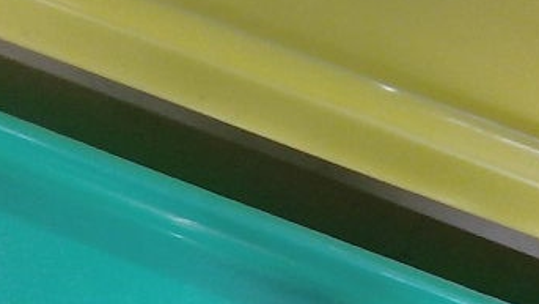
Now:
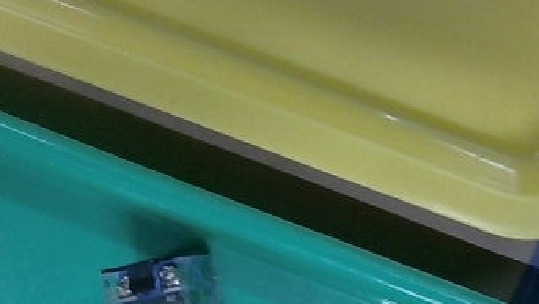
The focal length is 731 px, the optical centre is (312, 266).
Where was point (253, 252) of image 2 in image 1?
[293, 275]
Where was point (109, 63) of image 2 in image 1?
[121, 49]
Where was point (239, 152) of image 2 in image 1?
[276, 155]
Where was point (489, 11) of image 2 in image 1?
out of view
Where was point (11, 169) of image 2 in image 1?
[3, 176]
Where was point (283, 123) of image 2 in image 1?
[337, 122]
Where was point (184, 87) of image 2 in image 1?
[215, 78]
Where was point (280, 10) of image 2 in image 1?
out of view
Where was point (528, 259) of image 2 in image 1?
out of view
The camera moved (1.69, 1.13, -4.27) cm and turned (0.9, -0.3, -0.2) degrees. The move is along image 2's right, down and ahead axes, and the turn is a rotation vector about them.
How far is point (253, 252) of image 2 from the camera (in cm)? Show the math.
In image 1: (293, 275)
Lens distortion: small
With the camera's turn undone = (293, 275) rotated by (-0.9, 0.3, 0.2) degrees = (297, 286)
Parallax in x = 297 - 253 = 44 px
Pixels from centre = 297 - 312 = -15 px
Depth = (focal length * move right - pixels from centre * move ahead) / parallax = (731 * 1.69 - (-15) * (-4.27)) / 44 = (1235.39 - 64.05) / 44 = 1171.34 / 44 = 26.6 cm
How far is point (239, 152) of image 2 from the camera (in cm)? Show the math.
In image 1: (276, 155)
Lens distortion: small
With the camera's turn undone = (276, 155) rotated by (-0.9, 0.3, 0.2) degrees = (280, 167)
Parallax in x = 280 - 239 = 41 px
Pixels from centre = 280 - 312 = -32 px
Depth = (focal length * move right - pixels from centre * move ahead) / parallax = (731 * 1.69 - (-32) * (-4.27)) / 41 = (1235.39 - 136.64) / 41 = 1098.75 / 41 = 26.8 cm
